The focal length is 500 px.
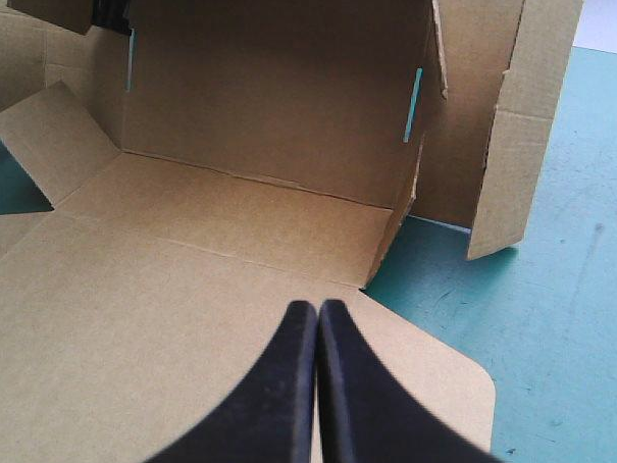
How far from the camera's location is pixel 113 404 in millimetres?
284

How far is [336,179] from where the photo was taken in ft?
1.423

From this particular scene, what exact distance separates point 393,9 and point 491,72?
8.9 centimetres

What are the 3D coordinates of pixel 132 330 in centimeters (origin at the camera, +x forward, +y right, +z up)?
(31.9, -11.0, -6.2)

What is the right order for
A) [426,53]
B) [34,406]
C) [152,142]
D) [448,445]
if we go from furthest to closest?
[152,142] → [426,53] → [34,406] → [448,445]

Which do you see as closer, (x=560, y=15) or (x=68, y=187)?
(x=560, y=15)

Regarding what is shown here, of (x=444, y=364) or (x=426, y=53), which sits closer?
(x=444, y=364)

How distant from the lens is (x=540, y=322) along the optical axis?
347 mm

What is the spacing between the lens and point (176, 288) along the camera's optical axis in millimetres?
353

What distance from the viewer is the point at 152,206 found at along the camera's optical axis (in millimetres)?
428

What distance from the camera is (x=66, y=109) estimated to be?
450 millimetres

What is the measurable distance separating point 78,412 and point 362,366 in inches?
9.40

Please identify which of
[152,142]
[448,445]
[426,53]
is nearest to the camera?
[448,445]

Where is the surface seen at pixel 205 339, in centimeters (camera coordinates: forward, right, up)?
(32.1, -6.5, -6.7)

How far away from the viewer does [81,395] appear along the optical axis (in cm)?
28.4

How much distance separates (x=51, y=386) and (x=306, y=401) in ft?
0.876

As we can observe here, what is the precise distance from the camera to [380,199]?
0.427m

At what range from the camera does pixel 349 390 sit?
0.082 metres

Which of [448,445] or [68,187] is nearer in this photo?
[448,445]

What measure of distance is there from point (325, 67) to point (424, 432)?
376 mm

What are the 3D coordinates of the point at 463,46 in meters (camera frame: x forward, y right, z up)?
(0.377, 0.117, 0.140)

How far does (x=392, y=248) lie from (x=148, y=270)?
0.184 m

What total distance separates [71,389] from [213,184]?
0.215 meters
